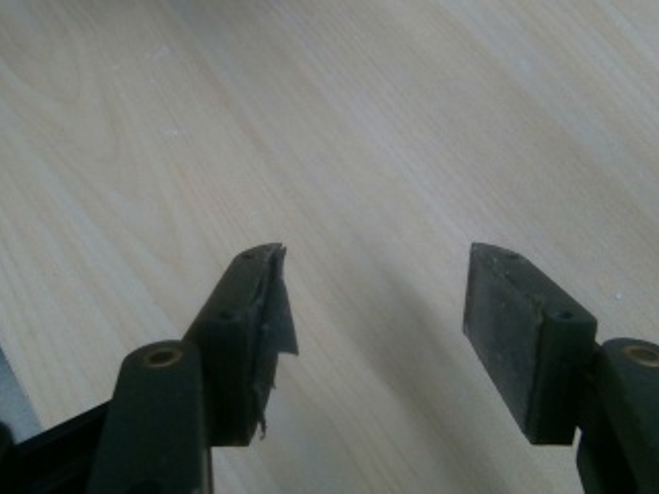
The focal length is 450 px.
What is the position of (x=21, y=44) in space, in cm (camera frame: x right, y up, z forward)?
(-11.9, 7.8, 17.3)

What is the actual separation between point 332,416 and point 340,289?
0.131 feet

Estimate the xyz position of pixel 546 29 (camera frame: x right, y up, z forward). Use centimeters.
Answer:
(7.7, 7.7, 15.6)

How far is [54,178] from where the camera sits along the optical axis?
0.162 m

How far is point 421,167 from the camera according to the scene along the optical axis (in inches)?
5.95

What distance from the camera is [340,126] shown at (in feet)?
0.512

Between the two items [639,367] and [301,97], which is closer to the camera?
[639,367]

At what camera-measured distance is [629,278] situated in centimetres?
13.9

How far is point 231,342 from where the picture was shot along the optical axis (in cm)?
7.1

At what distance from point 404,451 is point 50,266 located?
0.439 ft

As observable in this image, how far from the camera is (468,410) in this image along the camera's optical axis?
0.136 meters

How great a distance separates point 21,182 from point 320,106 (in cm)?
11.2

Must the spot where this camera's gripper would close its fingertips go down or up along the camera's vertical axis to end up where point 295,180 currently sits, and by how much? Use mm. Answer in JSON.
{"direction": "up", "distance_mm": 32}

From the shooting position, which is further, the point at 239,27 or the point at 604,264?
the point at 239,27

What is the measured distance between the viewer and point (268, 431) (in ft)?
0.458

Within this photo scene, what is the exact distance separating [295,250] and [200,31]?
91 millimetres

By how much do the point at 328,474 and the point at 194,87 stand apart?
0.140 meters

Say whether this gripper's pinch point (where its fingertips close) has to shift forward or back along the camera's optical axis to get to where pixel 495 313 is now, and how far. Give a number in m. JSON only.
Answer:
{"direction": "back", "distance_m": 0.023}

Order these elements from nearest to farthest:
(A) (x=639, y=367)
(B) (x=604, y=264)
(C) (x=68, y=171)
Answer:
1. (A) (x=639, y=367)
2. (B) (x=604, y=264)
3. (C) (x=68, y=171)

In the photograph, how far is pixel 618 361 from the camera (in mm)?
66

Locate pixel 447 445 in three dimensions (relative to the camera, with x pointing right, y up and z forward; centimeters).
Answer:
(3.6, -6.0, 13.5)

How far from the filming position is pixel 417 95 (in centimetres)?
15.6

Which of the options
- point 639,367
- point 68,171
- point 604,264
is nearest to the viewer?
point 639,367

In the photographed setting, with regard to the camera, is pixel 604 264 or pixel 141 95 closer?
pixel 604 264

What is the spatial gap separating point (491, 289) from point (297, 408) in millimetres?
78

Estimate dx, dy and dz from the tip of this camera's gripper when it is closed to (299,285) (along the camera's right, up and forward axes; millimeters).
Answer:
(-20, -4, 35)

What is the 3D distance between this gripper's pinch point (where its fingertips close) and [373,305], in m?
0.034
